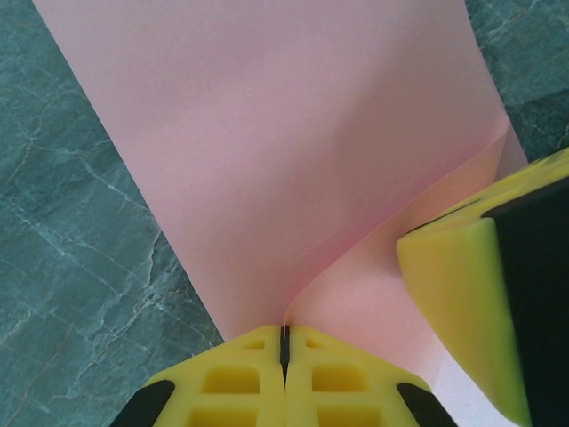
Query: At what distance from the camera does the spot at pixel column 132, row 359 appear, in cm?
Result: 9 centimetres
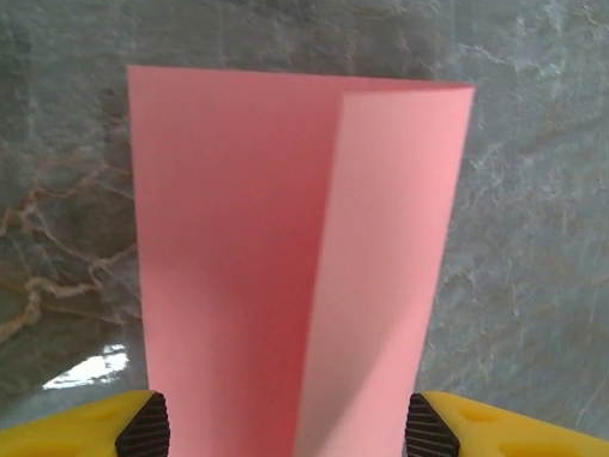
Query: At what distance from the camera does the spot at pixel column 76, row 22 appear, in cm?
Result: 8 centimetres
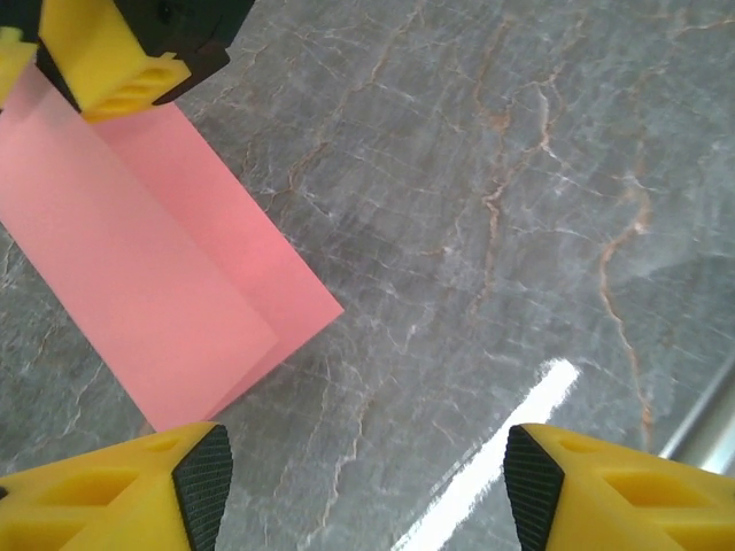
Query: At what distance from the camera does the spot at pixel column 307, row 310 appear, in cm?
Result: 21 centimetres
